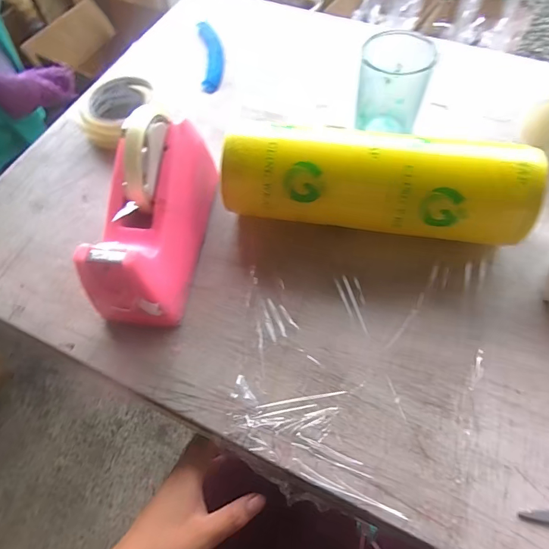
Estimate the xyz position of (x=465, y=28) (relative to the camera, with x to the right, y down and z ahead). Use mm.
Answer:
(615, -794, 1286)

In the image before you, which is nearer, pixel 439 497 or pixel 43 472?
pixel 439 497

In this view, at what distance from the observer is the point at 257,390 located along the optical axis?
13.14 inches

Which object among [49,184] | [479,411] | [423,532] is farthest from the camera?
[49,184]

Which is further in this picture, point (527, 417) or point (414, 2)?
point (414, 2)

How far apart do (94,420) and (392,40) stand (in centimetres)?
105.2

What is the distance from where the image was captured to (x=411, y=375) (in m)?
0.33

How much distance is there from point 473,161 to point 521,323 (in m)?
0.15

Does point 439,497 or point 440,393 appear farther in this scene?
point 440,393

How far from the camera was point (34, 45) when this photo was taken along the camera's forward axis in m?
1.32

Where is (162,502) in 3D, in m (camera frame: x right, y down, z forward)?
(-0.092, 0.188, 0.329)

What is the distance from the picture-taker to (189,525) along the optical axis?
1.039 feet

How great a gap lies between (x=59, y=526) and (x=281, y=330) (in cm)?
91.3

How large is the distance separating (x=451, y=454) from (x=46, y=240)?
0.43 m

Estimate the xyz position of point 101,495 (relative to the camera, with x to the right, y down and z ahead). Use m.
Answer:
(-0.413, 0.528, 0.952)

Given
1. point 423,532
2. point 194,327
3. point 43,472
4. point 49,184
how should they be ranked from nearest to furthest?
point 423,532
point 194,327
point 49,184
point 43,472

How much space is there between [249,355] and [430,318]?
0.16 metres

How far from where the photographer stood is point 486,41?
4.121 feet

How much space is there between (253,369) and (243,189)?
158 millimetres

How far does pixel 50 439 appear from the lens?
100.7cm

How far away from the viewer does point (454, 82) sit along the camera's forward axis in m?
0.47

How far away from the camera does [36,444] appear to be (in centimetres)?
100.0

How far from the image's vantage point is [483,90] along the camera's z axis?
1.537 feet
